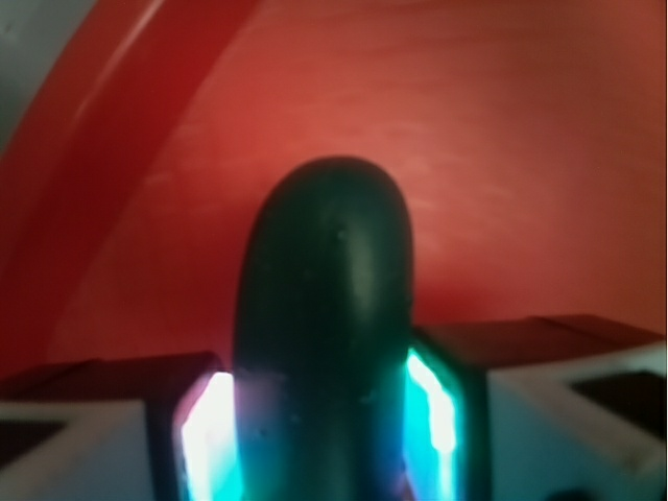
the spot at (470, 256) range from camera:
10.0 cm
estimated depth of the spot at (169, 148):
9.2 cm
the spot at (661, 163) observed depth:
10.0 cm
